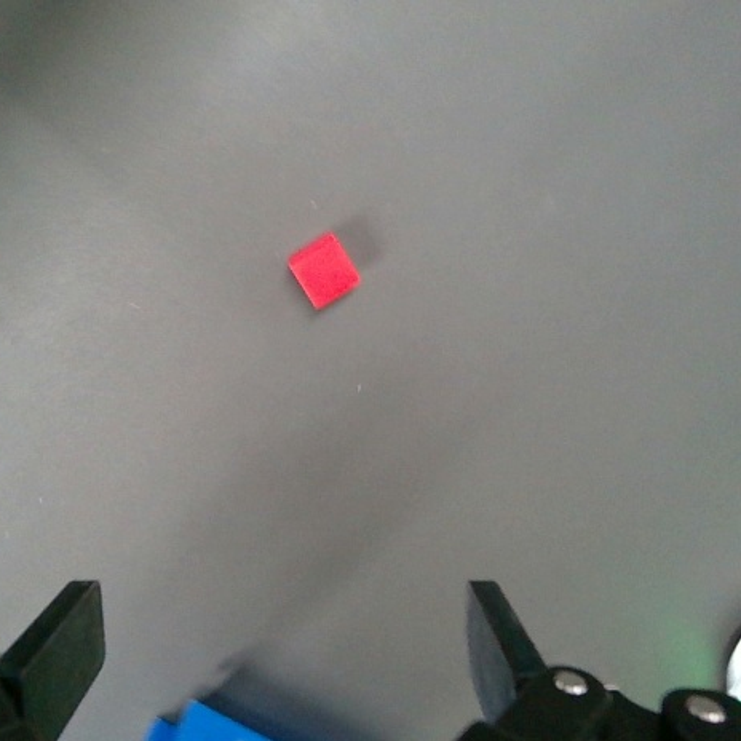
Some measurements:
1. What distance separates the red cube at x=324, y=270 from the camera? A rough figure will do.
17 in
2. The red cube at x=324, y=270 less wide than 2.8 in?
yes
